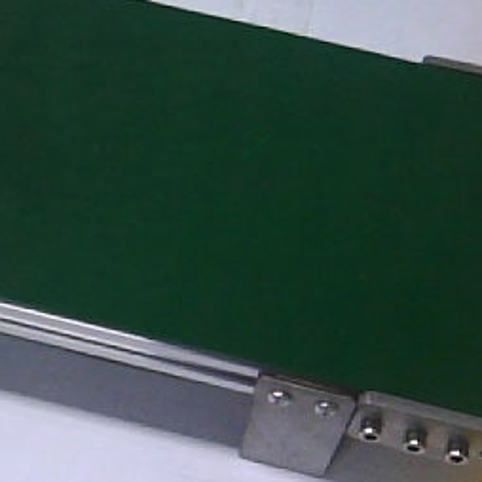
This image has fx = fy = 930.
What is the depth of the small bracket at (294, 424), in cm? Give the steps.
Real span ≈ 3.2 cm
Endpoints: (252, 415), (342, 436)
Apparent span = √((342 − 252)² + (436 − 415)²) = 92 px
Depth = focal length × real span / apparent span = 930 × 3.2 / 92 = 32.3 cm
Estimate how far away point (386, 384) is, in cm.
30.3
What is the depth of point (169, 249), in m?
0.323
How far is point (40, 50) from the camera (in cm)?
36.2
